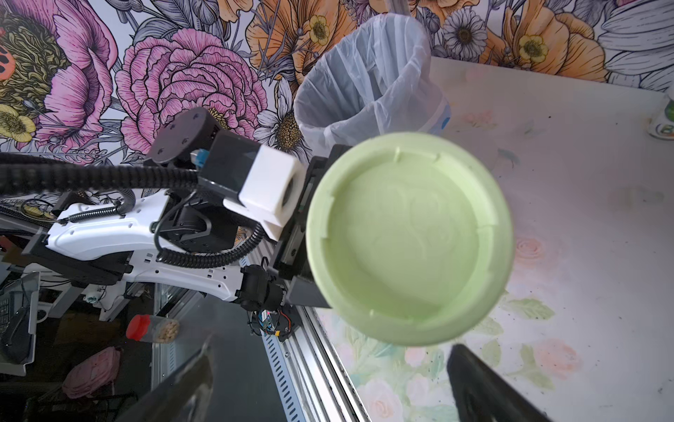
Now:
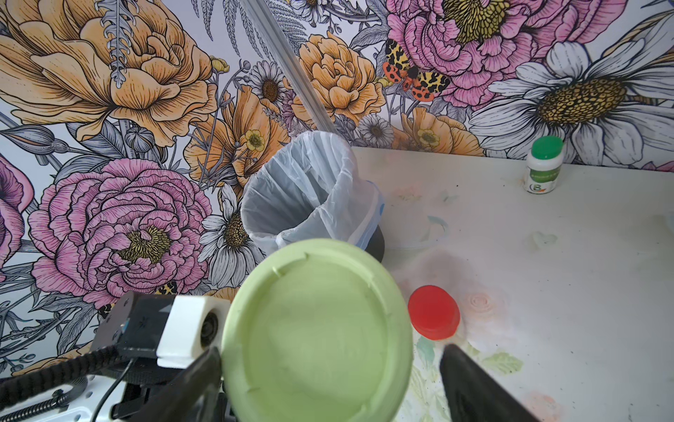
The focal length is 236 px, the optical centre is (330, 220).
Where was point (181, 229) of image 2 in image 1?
[238, 118]
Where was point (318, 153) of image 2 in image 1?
[386, 46]
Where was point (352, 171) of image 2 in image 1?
[422, 64]
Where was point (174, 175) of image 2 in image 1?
[235, 57]
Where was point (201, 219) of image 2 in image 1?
[257, 113]
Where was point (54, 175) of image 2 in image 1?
[132, 36]
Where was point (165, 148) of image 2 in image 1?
[229, 23]
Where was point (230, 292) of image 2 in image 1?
hidden
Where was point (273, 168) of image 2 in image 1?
[333, 60]
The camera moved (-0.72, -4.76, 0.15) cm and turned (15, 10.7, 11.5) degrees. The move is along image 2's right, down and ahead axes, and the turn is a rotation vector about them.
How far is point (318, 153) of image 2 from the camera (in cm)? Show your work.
In image 1: (386, 46)
Lens distortion: small, but non-square pixels can throw off triangulation
Estimated depth ≈ 49.1 cm
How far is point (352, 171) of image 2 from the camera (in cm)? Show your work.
In image 1: (422, 64)
Lens distortion: small, but non-square pixels can throw off triangulation
Estimated depth ≈ 37.5 cm
